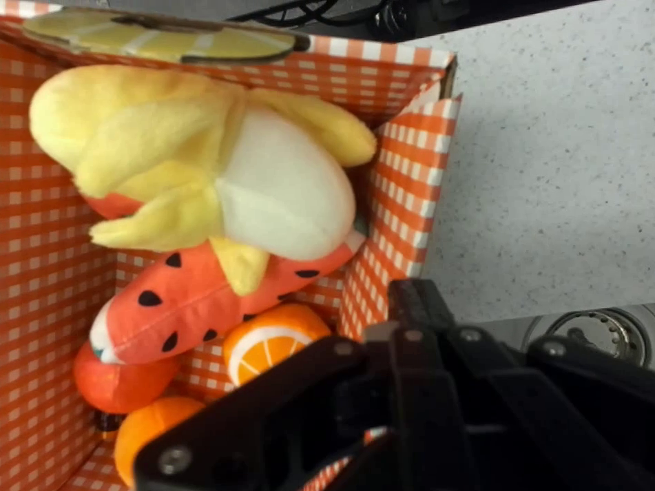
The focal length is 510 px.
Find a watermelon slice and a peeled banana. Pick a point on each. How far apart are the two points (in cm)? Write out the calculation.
Watermelon slice: at (183, 302), depth ≈ 23.0 cm
Peeled banana: at (287, 186), depth ≈ 18.2 cm
Offset across the image ≈ 6.9 cm
Depth offset = 23.0 - 18.2 = 4.8 cm
Distance = sqrt(offset across the image^2 + depth offset^2) = sqrt(6.9^2 + 4.8^2) = 8.4 cm
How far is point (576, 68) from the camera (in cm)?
24.1
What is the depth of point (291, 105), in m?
0.20
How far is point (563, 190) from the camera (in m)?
0.25
